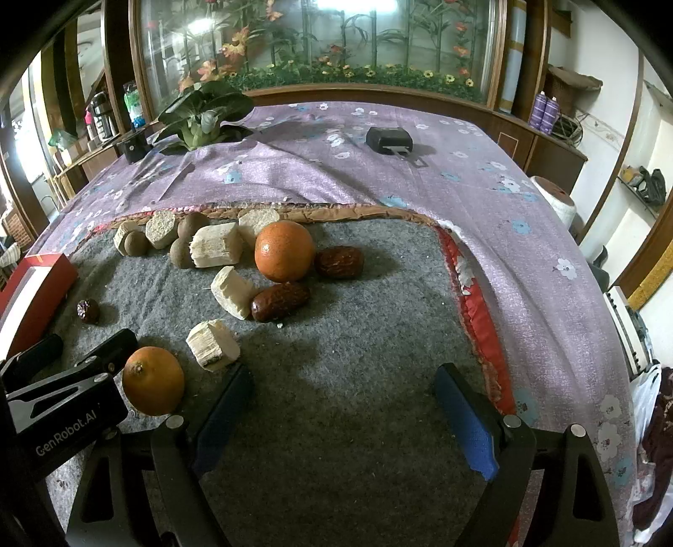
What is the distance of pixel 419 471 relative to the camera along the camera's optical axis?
0.09 m

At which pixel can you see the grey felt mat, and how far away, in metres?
[370, 337], 0.127 metres

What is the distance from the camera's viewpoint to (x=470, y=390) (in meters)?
0.09

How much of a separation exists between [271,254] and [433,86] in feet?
4.30

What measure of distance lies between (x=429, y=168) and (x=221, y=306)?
0.26 metres

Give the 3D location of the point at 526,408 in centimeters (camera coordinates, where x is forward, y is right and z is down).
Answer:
(10.1, 9.8, 5.7)

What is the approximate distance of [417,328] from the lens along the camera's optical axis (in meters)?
0.13

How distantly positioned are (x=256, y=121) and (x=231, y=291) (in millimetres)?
457

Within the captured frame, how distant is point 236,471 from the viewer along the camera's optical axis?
88 millimetres

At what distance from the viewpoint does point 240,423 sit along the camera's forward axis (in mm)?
102

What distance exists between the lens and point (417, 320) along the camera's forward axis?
13.1cm

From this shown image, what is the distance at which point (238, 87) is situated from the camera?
0.88m

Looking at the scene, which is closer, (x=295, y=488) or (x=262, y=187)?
(x=295, y=488)

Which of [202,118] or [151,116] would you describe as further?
[151,116]

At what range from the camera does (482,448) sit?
0.203 ft

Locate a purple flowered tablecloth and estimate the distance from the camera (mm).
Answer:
(526, 219), 200 mm

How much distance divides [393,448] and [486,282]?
0.12 m

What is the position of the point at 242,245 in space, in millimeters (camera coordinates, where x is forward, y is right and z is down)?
(151, -60, -34)

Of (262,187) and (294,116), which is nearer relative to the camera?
(262,187)
